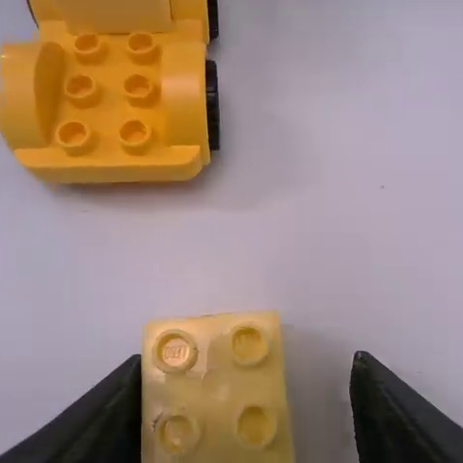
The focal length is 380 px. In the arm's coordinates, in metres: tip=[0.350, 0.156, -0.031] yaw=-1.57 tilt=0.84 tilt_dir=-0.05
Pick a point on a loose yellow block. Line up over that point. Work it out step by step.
Loose yellow block: at (214, 386)
Where the gripper would land: (251, 374)
Error right in the picture ≈ -0.009 m
Error up in the picture ≈ -0.002 m
Picture right, in the arm's axes = (cos(yaw), sin(yaw)) = (cos(-1.57), sin(-1.57)) = (0.001, -1.000)
Picture up, in the arm's axes = (-sin(yaw), cos(yaw)) = (1.000, 0.001)
Move = error right · picture right + error up · picture up = -0.009 · (0.001, -1.000) + (-0.002) · (1.000, 0.001) = (-0.002, 0.009) m
Target = tip + move = (0.350, 0.156) + (-0.002, 0.009) = (0.348, 0.165) m
Distance to move = √((-0.002)² + 0.009²) = 0.009 m
Lined up before the move (within 0.02 m)? 0.009 < 0.02, so yes
